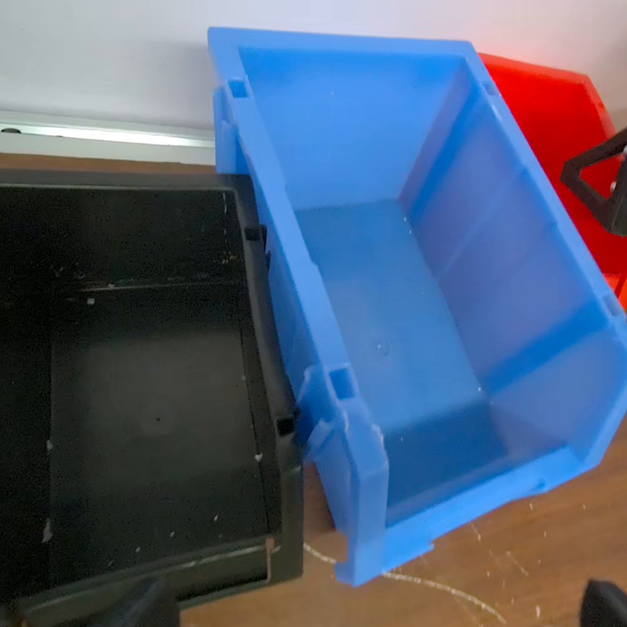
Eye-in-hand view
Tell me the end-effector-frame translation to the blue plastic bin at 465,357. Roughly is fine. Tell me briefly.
Go 7 cm right, 6 cm down and 22 cm forward.

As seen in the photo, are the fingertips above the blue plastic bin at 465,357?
No.

